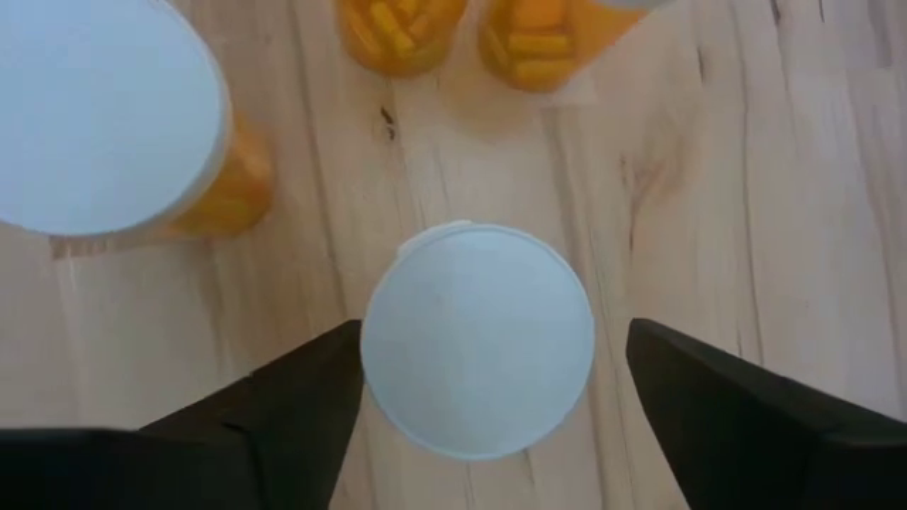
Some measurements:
If the items were numbered upward starting from the bottom of the picture, which of the bottle at [394, 30] or the white cap at [479, 327] gets the larger number?
(1) the white cap (2) the bottle
2
In standard image coordinates, where y grows downward, which of the bottle at [394, 30] or the white cap at [479, 327] has the smaller y value?
(1) the white cap (2) the bottle
2
